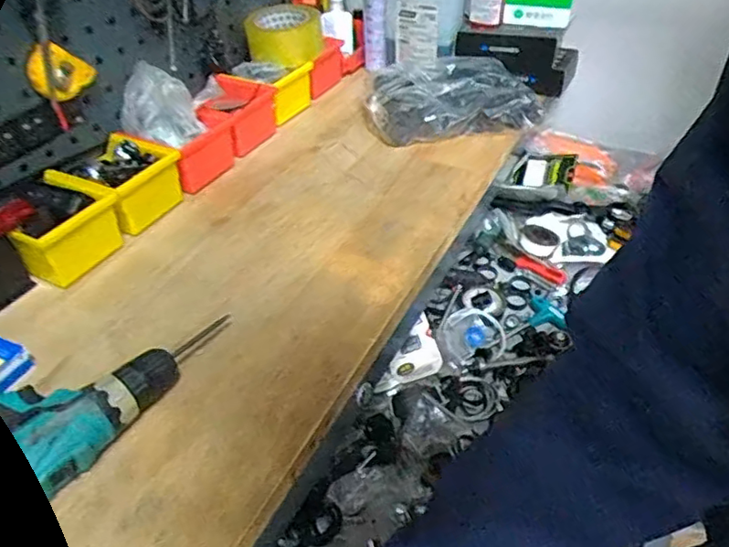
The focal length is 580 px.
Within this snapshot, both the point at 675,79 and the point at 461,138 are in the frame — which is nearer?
the point at 461,138

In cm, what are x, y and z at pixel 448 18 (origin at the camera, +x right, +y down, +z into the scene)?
(13.2, -40.2, 92.4)

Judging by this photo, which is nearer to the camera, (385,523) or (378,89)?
(385,523)

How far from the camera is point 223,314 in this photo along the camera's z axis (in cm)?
59.7

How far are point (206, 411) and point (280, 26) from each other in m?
0.664

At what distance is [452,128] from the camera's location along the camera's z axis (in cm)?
84.0

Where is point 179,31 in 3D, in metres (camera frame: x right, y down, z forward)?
(-0.256, -0.334, 0.807)

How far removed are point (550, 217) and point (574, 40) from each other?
28.5cm

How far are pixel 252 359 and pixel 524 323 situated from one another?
404mm

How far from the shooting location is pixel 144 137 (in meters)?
0.742

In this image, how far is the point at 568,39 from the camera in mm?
924

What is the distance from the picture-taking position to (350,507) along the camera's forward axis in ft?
1.928

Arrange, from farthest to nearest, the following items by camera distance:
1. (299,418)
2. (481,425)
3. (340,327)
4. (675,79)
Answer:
(675,79) → (481,425) → (340,327) → (299,418)

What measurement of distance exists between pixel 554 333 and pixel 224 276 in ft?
1.414

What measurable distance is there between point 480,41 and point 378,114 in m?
0.228

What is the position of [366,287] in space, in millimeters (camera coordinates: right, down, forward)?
(2, 15, 619)

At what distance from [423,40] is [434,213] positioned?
0.380 metres

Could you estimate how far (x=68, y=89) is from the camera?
2.238 ft

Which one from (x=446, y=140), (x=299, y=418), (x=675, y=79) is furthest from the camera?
(x=675, y=79)

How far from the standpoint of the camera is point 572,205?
2.991 ft

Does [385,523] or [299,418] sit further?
[385,523]

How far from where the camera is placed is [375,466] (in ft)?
2.061

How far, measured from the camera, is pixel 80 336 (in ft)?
1.870
